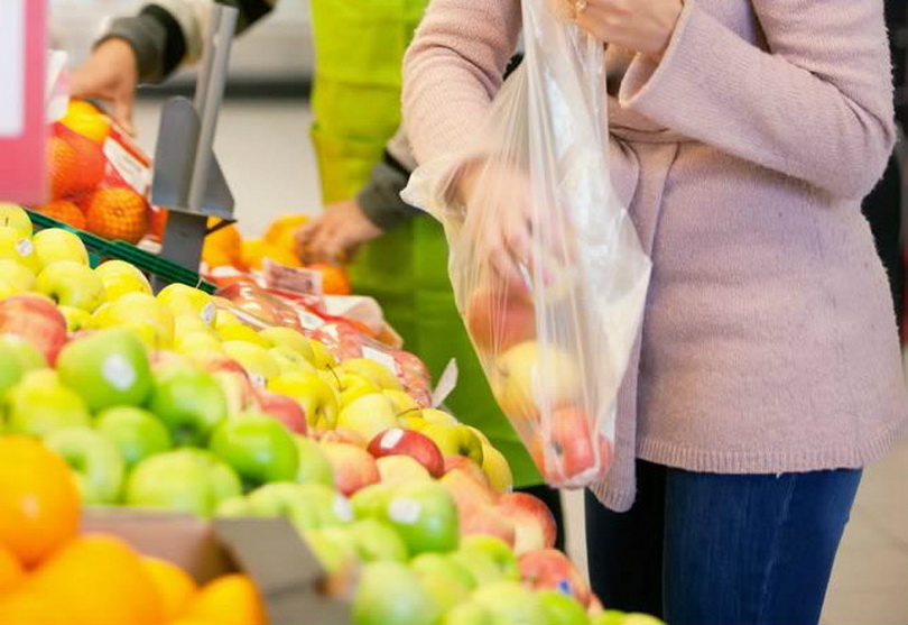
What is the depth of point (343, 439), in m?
2.444
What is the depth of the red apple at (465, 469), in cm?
249.2
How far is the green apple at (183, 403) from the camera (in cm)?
219.9
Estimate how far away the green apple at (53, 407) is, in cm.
213.8
